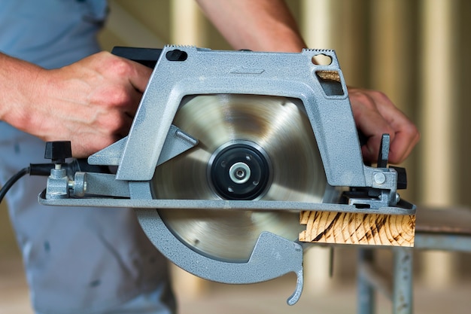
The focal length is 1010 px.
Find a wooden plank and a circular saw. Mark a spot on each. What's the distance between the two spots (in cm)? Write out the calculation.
Wooden plank: at (358, 228), depth ≈ 94.7 cm
Circular saw: at (235, 163), depth ≈ 96.2 cm
Gap in the image plane ≈ 13.1 cm
Depth gap = 96.2 - 94.7 = 1.5 cm
Straight-line distance = √(gap in the image plane² + depth gap²) = √(13.1² + 1.5²) = 13.2 cm
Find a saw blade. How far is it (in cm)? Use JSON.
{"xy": [239, 171], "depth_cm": 96.3}
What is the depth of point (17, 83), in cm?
106.2
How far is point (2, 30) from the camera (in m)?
1.376
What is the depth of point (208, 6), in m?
1.425
